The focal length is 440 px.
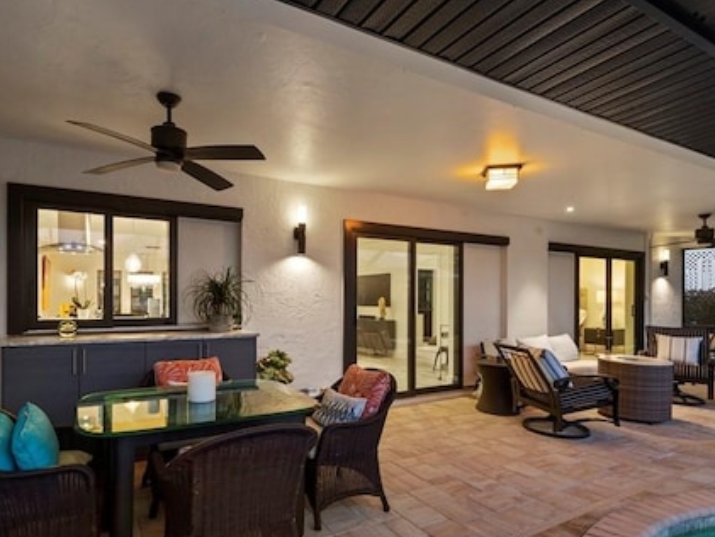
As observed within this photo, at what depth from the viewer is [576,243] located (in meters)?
8.25

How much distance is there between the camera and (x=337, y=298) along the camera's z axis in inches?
218

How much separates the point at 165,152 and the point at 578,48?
7.51 ft

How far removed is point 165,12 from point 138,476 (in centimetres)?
325

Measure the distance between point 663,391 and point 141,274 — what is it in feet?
19.5

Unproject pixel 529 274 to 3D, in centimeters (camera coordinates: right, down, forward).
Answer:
(271, 14, 749)

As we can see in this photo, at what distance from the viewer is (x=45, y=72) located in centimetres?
253

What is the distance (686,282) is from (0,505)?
40.4 ft

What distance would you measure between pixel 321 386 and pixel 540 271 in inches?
172

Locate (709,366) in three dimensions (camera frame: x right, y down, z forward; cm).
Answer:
(480, 140, 660)

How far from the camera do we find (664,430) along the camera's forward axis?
5.09 m

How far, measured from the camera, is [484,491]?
3.27 meters

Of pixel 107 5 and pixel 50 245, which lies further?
pixel 50 245

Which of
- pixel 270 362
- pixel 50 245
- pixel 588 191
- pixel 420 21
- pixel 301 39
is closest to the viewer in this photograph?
pixel 420 21

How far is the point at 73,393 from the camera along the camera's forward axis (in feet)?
11.0

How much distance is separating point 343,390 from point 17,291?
9.70 ft

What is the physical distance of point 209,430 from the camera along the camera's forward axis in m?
2.19

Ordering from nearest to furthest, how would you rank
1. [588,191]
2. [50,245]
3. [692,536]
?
1. [692,536]
2. [50,245]
3. [588,191]

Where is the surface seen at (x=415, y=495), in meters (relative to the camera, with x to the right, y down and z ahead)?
(0.40, 1.66, 3.15)

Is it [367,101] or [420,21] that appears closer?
[420,21]

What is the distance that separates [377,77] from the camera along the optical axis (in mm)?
2764

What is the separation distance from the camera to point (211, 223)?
4.69 m

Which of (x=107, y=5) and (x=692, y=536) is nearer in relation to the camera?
(x=107, y=5)
